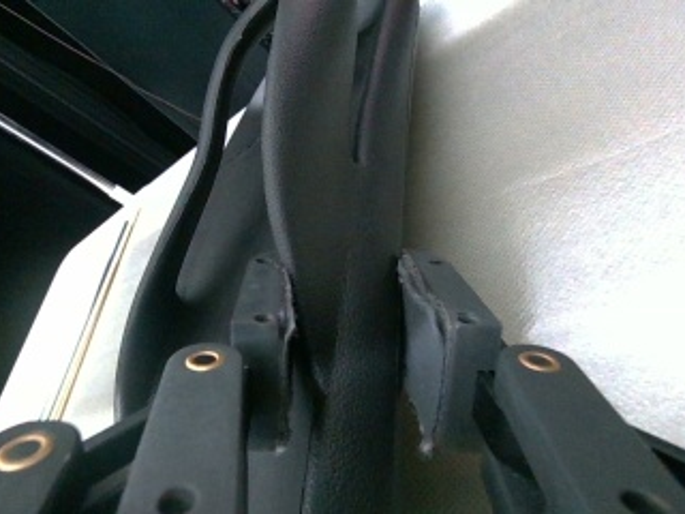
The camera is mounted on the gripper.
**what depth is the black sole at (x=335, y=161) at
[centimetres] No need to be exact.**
About 10 centimetres.

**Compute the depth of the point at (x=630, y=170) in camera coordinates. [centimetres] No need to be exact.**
About 12 centimetres.

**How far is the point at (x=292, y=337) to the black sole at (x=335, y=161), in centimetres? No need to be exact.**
About 4 centimetres.

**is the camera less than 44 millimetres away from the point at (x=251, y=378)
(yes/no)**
No.

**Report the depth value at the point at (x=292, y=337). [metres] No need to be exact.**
About 0.08 metres.

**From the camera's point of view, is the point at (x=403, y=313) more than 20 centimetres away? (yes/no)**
No.

